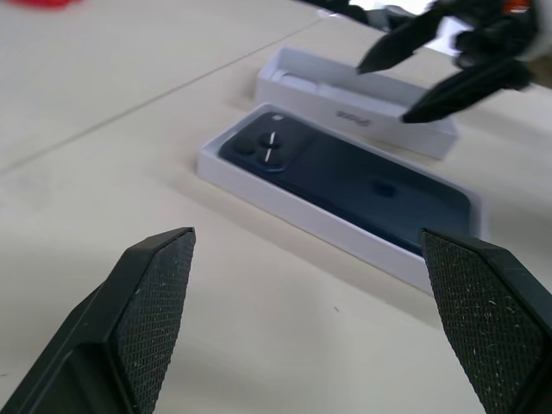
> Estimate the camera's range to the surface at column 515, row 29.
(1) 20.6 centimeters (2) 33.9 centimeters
(1) 20.6 centimeters
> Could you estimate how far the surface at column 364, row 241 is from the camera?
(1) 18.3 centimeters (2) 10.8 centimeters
(1) 18.3 centimeters
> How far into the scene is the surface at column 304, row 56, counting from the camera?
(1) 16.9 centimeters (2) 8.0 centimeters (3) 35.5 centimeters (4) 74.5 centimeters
(3) 35.5 centimeters
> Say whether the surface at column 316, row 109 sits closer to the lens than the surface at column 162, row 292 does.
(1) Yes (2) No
(2) No
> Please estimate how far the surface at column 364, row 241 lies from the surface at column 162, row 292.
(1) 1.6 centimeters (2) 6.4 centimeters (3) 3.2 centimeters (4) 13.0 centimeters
(4) 13.0 centimeters
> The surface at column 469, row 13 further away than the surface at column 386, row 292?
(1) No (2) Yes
(2) Yes
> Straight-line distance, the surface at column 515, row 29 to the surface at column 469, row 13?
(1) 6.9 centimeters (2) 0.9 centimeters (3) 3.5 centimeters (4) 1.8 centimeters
(3) 3.5 centimeters
